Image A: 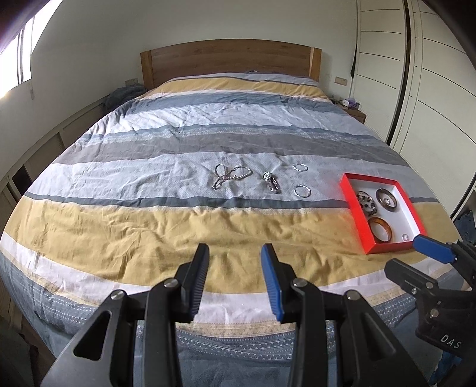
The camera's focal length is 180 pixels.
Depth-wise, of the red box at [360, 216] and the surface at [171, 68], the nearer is the red box at [360, 216].
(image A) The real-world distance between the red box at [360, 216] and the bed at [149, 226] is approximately 418mm.
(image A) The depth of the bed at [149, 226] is 320mm.
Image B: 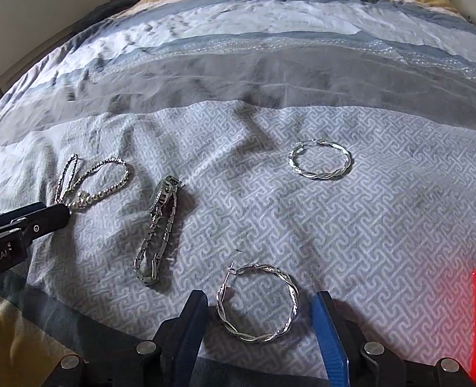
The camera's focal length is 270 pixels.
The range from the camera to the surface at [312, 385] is 84mm.
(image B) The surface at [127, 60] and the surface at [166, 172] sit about 344mm from each other.
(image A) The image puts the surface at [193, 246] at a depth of 289mm.
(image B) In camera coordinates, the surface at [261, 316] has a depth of 108mm.
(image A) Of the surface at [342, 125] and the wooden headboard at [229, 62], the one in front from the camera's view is the surface at [342, 125].
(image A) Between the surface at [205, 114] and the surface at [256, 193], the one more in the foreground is the surface at [256, 193].
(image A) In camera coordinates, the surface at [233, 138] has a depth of 576mm.
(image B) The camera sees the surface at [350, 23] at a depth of 372mm.
